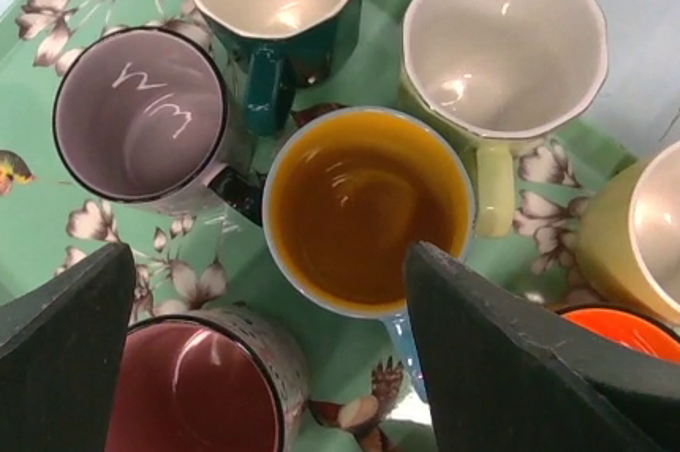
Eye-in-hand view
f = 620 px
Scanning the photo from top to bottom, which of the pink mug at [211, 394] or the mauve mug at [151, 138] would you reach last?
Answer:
The pink mug.
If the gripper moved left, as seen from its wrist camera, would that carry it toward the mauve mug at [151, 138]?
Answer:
Yes.
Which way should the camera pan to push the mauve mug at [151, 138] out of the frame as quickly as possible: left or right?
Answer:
Right.
